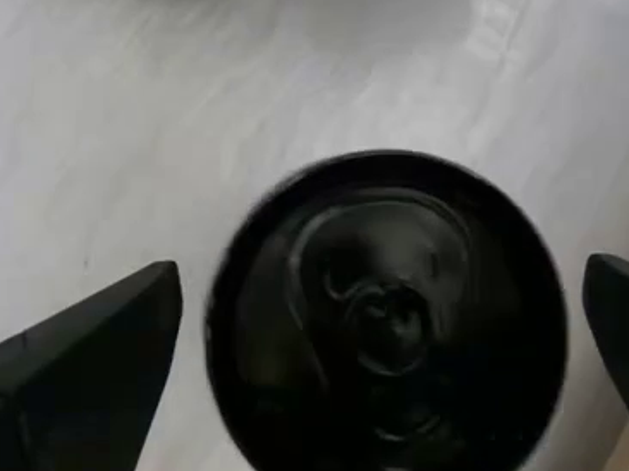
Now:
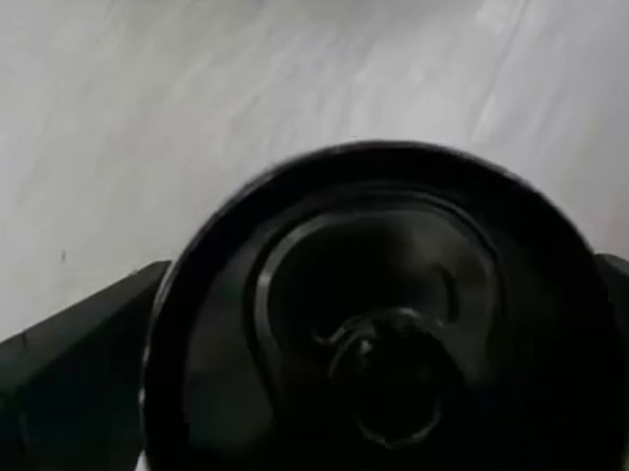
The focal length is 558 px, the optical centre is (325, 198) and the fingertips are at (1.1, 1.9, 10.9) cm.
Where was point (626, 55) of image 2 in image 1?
[602, 82]
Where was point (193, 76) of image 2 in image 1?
[207, 99]
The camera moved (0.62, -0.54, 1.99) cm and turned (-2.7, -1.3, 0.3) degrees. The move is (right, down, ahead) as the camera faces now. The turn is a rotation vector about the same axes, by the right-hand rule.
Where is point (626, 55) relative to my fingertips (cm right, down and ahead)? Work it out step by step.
Same point in image 1: (602, 82)
Lens distortion: small
With the camera's turn undone = (602, 82) rotated by (2.7, 1.3, -0.3) degrees = (620, 51)
Disparity in x = 620 - 626 = -6 px, too small to triangulate
Estimated depth ≈ 24.0 cm
Right of the camera ≈ 13.1 cm
Down from the camera ≈ -6.2 cm
Offset = (right, down, depth) - fingertips = (13.1, -6.2, 24.0) - (1.1, 1.9, 10.9) = (12.0, -8.1, 13.1) cm
Between the fingers? no
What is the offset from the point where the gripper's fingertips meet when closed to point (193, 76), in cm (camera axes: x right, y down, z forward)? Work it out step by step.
Same point in image 1: (207, 99)
Lens distortion: small
With the camera's turn undone = (207, 99) rotated by (2.7, 1.3, -0.3) degrees = (219, 73)
Disparity in x = 219 - 193 = 26 px
Pixels from centre = 219 - 325 = -106 px
Depth = (focal length × move right - pixels from centre × move ahead) / disparity = (558 × 0.62 - (-106) × 1.99) / 26 = (345.96 - (-210.94)) / 26 = 556.9 / 26 = 21.4 cm
Right of the camera = (x - centre x) × depth / focal length = (193 - 325) × 21.4 / 558 = -5.1 cm
Down from the camera = (y - centre y) × depth / focal length = (76 - 198) × 21.4 / 558 = -4.7 cm
Offset = (right, down, depth) - fingertips = (-5.1, -4.7, 21.4) - (1.1, 1.9, 10.9) = (-6.2, -6.6, 10.5) cm
Between the fingers? no
